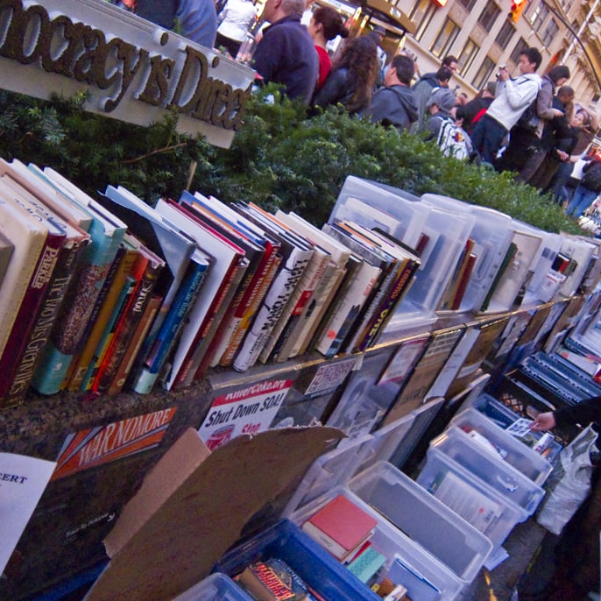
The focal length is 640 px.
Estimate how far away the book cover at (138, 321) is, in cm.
157.3
